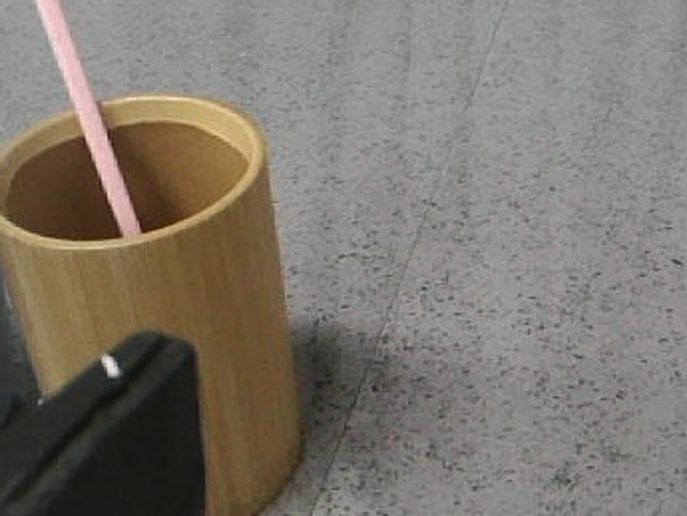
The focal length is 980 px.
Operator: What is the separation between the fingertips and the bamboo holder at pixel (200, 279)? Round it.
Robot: Close to 7 inches.
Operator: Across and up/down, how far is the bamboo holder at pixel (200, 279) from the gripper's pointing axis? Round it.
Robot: Move the gripper 3 inches left and 3 inches down.
